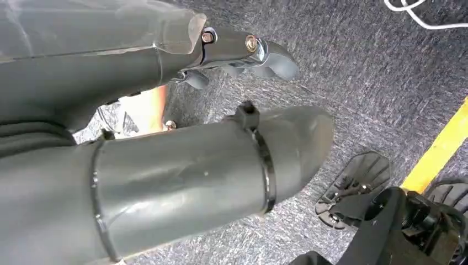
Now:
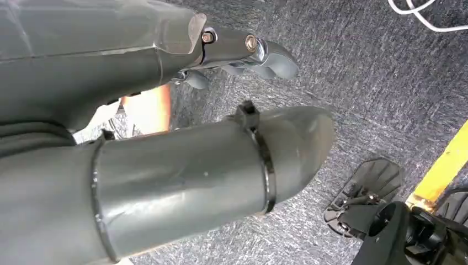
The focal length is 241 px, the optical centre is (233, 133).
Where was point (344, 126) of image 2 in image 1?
[336, 120]
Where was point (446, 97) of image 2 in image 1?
[434, 93]
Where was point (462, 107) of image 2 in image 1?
[450, 103]
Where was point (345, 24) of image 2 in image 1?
[340, 19]
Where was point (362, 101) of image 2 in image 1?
[355, 96]
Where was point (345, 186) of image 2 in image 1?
[336, 179]
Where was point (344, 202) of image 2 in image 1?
[335, 194]
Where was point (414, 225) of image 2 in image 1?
[409, 208]
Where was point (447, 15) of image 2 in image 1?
[438, 14]
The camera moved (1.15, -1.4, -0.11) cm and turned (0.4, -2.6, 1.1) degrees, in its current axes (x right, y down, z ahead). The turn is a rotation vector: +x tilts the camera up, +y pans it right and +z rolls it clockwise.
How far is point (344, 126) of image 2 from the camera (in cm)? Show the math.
In image 1: (336, 120)
Lens distortion: small
Corrected for the turn = (336, 120) rotated by (-0.4, 2.6, -1.1) degrees = (349, 119)
Parallax in y = 119 - 126 = -7 px, too small to triangulate
Depth by eye ≈ 50.3 cm
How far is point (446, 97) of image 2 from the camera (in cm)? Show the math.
In image 1: (434, 93)
Lens distortion: small
Corrected for the turn = (434, 93) rotated by (-0.4, 2.6, -1.1) degrees = (452, 89)
Parallax in y = 89 - 97 = -8 px, too small to triangulate
Depth by eye ≈ 41.4 cm
